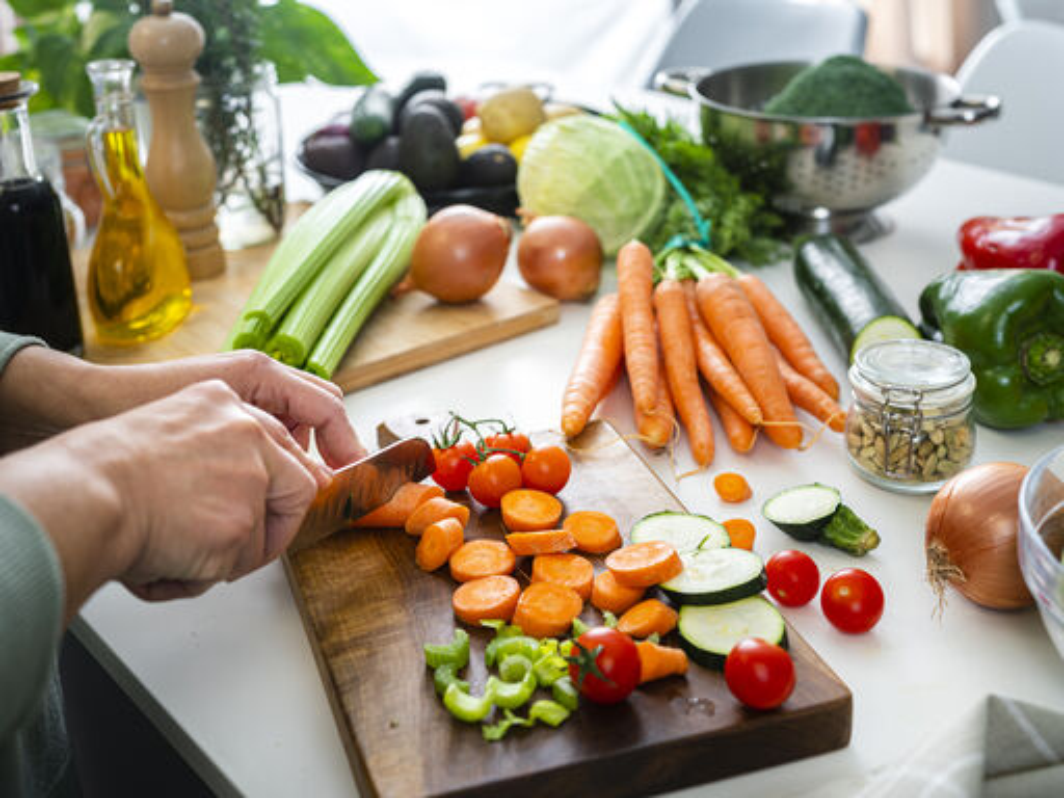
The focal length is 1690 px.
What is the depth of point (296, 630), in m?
0.99
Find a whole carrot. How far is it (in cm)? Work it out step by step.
Location: (682, 368)
Endpoints: (663, 279), (703, 464)
Apparent span = √((703 - 663)² + (464 - 279)²) = 189 px
Physical span ≈ 13.4 cm
Distance from the camera = focal length × physical span / apparent span = 1690 × 13.4 / 189 = 119.8 cm
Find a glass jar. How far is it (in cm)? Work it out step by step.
Location: (911, 414)
Endpoints: (907, 491), (915, 341)
Apparent span = √((915 - 907)² + (491 - 341)²) = 150 px
Physical span ≈ 9.5 cm
Distance from the camera = focal length × physical span / apparent span = 1690 × 9.5 / 150 = 107.0 cm
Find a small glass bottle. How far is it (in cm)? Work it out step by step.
Location: (129, 225)
Endpoints: (109, 59), (146, 339)
Apparent span = √((146 - 109)² + (339 - 59)²) = 282 px
Physical span ≈ 21.0 cm
Distance from the camera = focal length × physical span / apparent span = 1690 × 21.0 / 282 = 125.9 cm
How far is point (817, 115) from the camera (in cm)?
139.7
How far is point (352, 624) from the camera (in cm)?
95.9
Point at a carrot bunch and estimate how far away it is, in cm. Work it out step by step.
Location: (699, 356)
Endpoints: (591, 323), (844, 412)
Apparent span = √((844 - 591)² + (412 - 323)²) = 268 px
Physical span ≈ 19.2 cm
Distance from the camera = focal length × physical span / apparent span = 1690 × 19.2 / 268 = 121.1 cm
